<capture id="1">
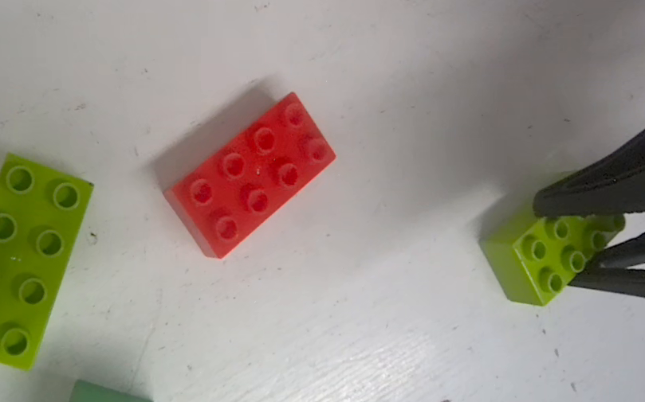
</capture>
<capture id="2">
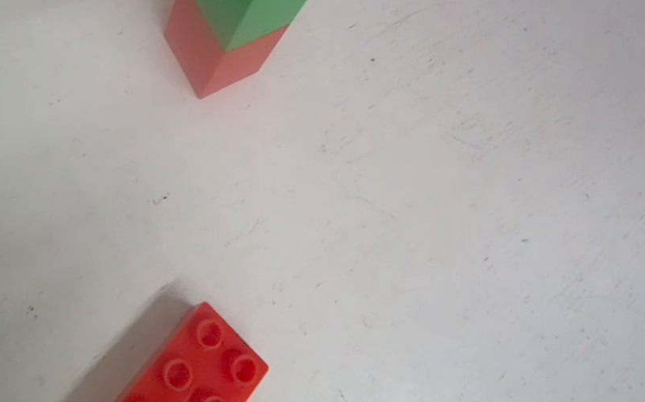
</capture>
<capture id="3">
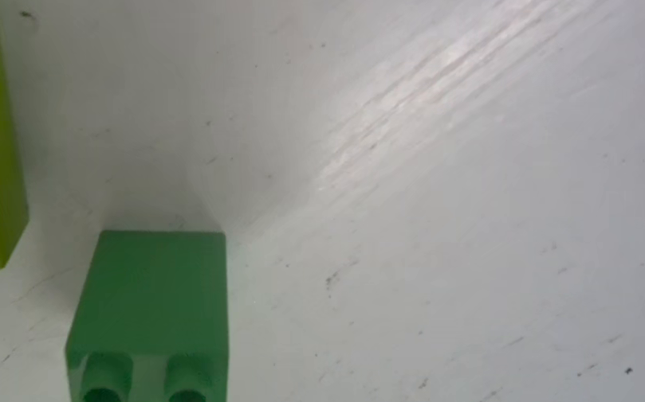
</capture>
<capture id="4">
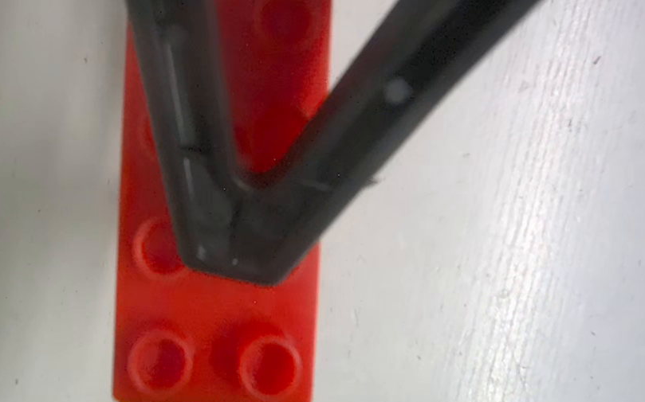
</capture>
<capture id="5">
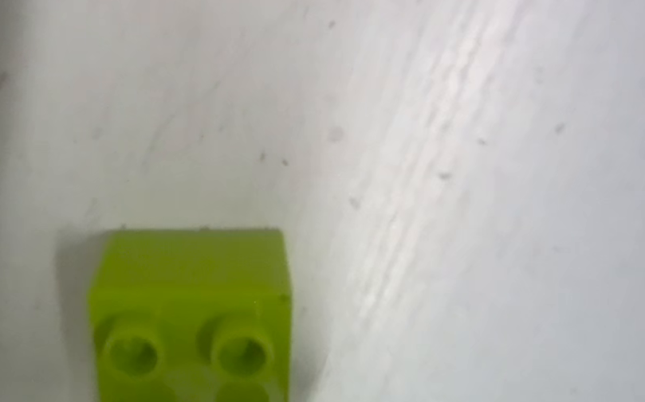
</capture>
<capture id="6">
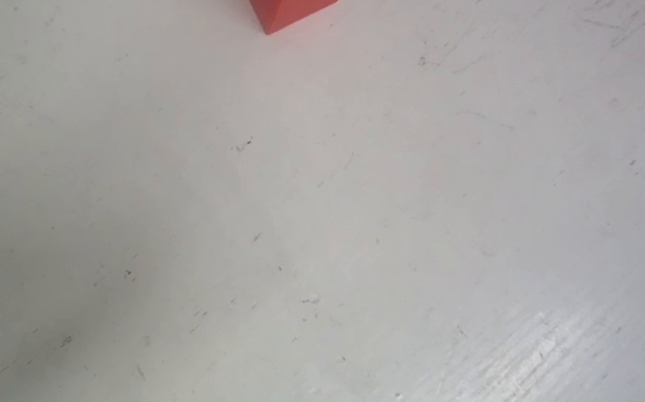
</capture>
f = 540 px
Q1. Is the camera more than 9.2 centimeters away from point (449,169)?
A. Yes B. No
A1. A. Yes

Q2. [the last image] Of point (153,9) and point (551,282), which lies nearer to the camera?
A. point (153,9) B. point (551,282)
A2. A. point (153,9)

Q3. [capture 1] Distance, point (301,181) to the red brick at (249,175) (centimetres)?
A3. 2.2 centimeters

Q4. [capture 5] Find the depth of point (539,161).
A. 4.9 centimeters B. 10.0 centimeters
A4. B. 10.0 centimeters

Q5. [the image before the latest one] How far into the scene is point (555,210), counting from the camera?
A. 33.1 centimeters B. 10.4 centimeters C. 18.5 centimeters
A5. B. 10.4 centimeters

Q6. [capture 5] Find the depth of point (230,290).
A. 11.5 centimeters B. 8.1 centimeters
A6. B. 8.1 centimeters

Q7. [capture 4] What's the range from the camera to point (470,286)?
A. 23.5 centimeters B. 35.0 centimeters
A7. A. 23.5 centimeters

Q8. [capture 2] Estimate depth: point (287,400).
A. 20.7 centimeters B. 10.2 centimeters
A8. A. 20.7 centimeters

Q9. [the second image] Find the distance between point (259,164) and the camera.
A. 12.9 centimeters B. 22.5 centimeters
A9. B. 22.5 centimeters

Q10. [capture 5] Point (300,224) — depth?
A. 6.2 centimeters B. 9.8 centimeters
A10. B. 9.8 centimeters

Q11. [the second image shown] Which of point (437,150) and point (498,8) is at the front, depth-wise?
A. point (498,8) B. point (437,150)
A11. B. point (437,150)

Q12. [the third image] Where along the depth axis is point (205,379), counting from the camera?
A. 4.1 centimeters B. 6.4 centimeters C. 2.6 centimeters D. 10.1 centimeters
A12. D. 10.1 centimeters

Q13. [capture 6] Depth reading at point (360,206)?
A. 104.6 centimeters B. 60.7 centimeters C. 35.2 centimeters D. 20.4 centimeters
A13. D. 20.4 centimeters

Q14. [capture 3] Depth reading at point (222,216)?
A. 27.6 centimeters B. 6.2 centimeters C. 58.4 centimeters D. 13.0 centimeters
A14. D. 13.0 centimeters

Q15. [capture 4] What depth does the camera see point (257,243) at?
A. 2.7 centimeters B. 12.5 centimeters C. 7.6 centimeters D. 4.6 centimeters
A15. C. 7.6 centimeters

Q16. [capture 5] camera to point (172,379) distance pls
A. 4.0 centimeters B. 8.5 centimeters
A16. B. 8.5 centimeters

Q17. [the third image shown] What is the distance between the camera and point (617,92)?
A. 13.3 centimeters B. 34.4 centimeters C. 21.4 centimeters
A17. A. 13.3 centimeters

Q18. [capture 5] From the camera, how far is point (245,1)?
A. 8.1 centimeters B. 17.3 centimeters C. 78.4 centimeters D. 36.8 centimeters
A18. A. 8.1 centimeters

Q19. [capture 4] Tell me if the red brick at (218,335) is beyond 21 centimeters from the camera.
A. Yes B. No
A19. B. No

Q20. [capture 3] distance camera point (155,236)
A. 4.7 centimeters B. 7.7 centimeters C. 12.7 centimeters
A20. C. 12.7 centimeters

